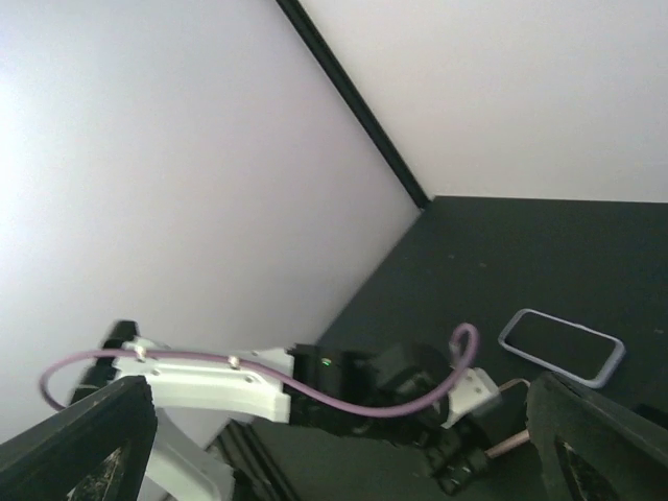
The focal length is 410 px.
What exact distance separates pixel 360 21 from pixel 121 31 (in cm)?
44.3

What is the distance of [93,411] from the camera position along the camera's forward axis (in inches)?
2.94

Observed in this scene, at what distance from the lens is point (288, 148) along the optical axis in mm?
921

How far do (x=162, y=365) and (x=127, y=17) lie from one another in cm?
65.9

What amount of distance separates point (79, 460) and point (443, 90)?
2.736ft

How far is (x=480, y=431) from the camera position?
1.724 ft

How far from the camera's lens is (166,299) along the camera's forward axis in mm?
838

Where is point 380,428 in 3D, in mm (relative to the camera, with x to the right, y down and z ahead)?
(54, 187, 431)

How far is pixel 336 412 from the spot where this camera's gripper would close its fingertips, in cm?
34.2

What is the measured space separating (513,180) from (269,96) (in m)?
0.542

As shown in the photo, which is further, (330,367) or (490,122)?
(490,122)

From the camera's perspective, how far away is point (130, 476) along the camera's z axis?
0.084m

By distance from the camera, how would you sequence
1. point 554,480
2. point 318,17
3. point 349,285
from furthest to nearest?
point 349,285 → point 318,17 → point 554,480

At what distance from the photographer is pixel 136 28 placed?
2.431 feet

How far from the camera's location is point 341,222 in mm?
1016

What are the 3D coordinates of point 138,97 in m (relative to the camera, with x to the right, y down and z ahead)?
(-0.359, -0.289, 0.759)

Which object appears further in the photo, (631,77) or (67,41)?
(67,41)

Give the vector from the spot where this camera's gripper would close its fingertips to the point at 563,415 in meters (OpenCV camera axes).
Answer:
(0.043, -0.001, -0.016)

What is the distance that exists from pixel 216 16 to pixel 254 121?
0.695ft

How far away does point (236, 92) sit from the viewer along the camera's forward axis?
847 millimetres

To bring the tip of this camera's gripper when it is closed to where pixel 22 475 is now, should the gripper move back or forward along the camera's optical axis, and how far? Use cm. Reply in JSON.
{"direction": "back", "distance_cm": 3.8}

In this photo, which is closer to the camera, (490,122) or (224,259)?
(490,122)

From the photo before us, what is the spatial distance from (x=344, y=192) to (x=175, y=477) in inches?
27.61

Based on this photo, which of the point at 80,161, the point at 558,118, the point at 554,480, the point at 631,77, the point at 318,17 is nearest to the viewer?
the point at 554,480

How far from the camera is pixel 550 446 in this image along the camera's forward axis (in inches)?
3.33

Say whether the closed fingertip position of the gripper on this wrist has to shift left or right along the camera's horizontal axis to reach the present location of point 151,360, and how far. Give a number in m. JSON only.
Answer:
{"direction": "left", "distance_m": 0.184}

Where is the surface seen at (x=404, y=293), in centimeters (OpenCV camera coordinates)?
(15.9, 9.0, 87.3)
